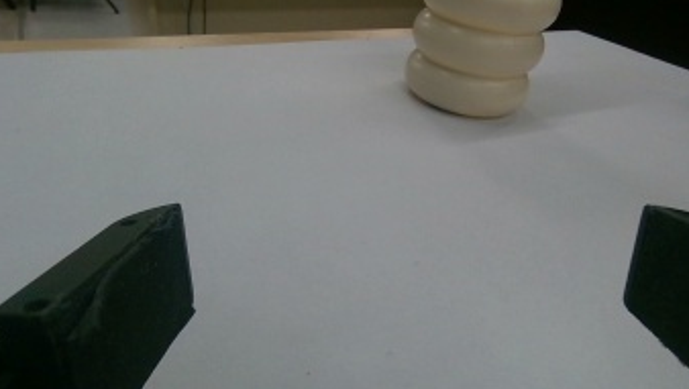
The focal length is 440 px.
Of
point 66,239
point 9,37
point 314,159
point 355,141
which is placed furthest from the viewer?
point 9,37

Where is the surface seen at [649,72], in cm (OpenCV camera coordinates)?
(37.2, -15.0, 52.9)

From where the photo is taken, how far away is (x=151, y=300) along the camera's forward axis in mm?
80

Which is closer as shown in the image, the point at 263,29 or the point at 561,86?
the point at 561,86

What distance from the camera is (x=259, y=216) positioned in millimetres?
218

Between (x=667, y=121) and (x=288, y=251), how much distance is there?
0.397 meters

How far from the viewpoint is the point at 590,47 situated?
0.588m

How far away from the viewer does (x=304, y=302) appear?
0.177 metres

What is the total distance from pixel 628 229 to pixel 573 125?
14.5 centimetres

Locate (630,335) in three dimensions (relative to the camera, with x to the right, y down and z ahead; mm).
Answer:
(122, 60, 181)

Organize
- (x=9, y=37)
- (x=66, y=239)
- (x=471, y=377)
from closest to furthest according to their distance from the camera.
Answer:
(x=471, y=377) < (x=66, y=239) < (x=9, y=37)

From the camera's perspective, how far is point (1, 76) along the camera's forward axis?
313 mm

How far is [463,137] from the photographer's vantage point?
0.320 m

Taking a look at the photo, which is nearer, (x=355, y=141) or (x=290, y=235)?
(x=290, y=235)

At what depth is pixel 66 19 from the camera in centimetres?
267.3

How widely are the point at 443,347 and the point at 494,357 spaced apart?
2.0 centimetres

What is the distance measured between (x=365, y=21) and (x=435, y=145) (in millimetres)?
1594

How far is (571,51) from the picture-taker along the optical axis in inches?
22.26

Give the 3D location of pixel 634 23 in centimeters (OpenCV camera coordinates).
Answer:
(52.5, -31.0, 78.8)

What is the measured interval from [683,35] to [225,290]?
87.1cm

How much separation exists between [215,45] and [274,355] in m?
0.340

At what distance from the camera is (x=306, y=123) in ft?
1.012

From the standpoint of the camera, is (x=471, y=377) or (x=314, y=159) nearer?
(x=471, y=377)
